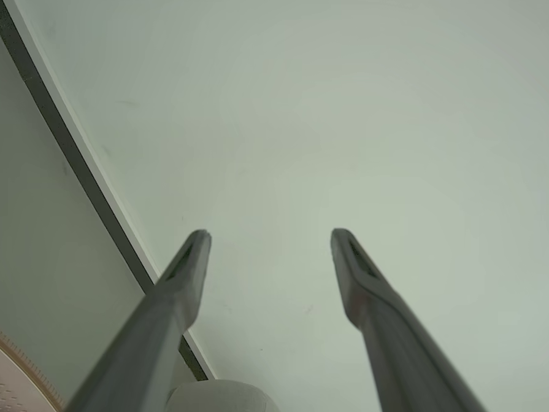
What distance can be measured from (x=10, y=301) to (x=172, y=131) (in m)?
0.42

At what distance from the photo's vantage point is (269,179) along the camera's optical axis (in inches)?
25.98

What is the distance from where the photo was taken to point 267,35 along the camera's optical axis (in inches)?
21.49

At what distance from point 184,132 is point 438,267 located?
674 millimetres

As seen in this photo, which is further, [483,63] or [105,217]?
[105,217]

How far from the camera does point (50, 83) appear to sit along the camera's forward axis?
0.57m

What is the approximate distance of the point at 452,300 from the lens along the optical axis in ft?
2.56

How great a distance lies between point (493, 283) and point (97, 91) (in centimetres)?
101.8

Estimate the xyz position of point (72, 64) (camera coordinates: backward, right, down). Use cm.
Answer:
(-56.7, -39.6, -28.0)

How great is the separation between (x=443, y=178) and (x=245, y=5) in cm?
52.2

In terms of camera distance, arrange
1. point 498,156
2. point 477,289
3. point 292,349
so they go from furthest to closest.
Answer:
1. point 292,349
2. point 477,289
3. point 498,156

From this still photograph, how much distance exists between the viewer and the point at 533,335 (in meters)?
0.82

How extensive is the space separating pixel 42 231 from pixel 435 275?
0.88 meters

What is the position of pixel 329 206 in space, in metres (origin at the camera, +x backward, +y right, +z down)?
(-0.682, 0.123, 0.000)

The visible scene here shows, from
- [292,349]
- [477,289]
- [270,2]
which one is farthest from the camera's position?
[292,349]

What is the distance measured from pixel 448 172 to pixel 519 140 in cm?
14.4

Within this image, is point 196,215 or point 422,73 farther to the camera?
point 196,215

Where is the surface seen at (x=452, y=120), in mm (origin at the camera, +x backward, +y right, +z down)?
(-598, 350, -169)

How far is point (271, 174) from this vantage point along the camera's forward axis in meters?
0.66

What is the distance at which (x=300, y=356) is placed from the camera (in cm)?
88.7

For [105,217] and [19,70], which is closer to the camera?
[19,70]

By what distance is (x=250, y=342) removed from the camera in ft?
2.86

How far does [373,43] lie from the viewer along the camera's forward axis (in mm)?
548
